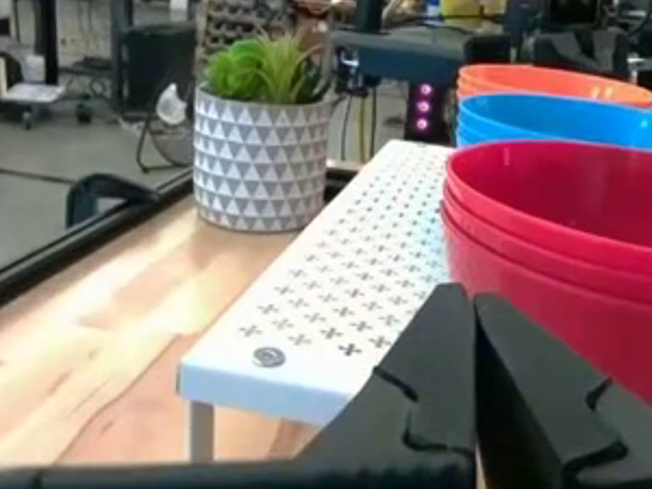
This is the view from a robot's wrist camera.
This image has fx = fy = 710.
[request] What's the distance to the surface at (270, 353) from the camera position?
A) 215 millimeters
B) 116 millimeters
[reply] A) 215 millimeters
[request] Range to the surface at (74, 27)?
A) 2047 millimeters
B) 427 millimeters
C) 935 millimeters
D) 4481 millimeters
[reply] D) 4481 millimeters
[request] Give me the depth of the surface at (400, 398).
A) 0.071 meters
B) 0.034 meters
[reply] A) 0.071 meters
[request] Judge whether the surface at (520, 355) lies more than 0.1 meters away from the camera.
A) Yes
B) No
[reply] B) No
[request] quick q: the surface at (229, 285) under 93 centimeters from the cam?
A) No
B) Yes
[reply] B) Yes
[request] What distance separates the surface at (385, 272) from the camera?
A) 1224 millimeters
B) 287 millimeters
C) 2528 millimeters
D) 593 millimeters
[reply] B) 287 millimeters
